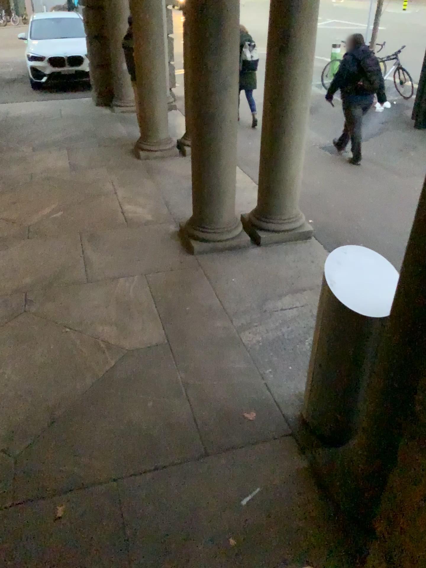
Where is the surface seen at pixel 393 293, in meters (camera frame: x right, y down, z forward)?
(0.72, 0.06, 1.87)

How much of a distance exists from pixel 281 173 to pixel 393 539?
3.52 m

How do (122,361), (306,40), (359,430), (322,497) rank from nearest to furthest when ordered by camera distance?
(359,430)
(322,497)
(122,361)
(306,40)

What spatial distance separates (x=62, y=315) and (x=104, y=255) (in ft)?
3.10

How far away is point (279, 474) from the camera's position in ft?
7.99

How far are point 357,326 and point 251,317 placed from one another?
146 centimetres

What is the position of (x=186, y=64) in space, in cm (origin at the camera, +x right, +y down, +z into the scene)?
(-21, -177, 389)

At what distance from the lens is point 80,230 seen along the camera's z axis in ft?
15.7

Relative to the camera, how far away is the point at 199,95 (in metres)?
3.91

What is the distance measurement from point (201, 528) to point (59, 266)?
8.99 ft

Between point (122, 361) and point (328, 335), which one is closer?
point (328, 335)

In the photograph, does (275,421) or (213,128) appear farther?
(213,128)

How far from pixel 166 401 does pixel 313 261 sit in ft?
6.96

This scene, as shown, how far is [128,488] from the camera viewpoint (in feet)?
7.73

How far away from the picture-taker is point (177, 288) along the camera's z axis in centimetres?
393

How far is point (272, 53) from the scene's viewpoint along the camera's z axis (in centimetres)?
393

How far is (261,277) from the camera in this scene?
13.5ft

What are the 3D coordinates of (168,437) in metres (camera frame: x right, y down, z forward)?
(-0.24, 0.89, 2.64)

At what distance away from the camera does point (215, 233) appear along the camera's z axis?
4457 millimetres

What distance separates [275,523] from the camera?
221cm

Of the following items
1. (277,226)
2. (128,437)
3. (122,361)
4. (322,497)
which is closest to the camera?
(322,497)

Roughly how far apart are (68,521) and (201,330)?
5.17 ft

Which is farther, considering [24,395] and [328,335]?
[24,395]
